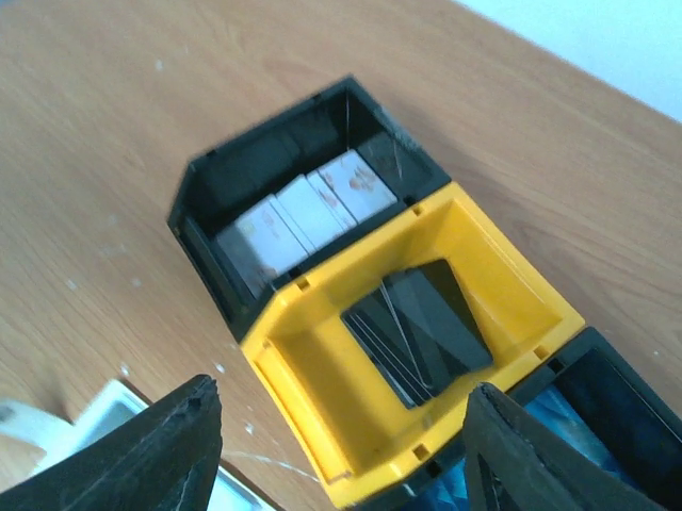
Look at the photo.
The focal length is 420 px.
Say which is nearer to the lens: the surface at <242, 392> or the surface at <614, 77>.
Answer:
surface at <242, 392>
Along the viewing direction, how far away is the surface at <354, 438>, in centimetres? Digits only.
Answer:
28.4
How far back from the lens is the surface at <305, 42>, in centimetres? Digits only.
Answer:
43.9
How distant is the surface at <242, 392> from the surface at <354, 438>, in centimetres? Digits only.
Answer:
8.7
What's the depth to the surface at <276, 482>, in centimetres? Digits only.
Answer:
28.0
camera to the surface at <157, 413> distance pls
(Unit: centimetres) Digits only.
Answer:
7.4
